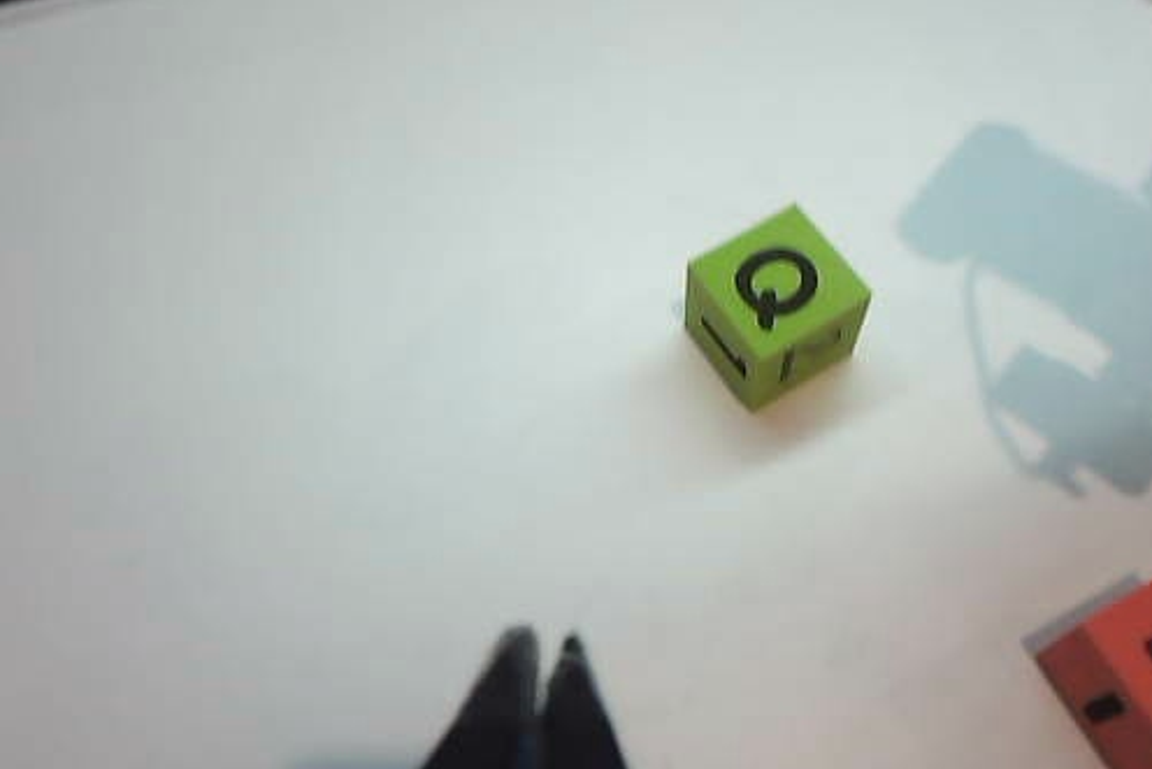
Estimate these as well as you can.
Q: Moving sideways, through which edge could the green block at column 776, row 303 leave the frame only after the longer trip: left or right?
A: left
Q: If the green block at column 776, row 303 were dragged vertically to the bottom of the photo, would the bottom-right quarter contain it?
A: yes
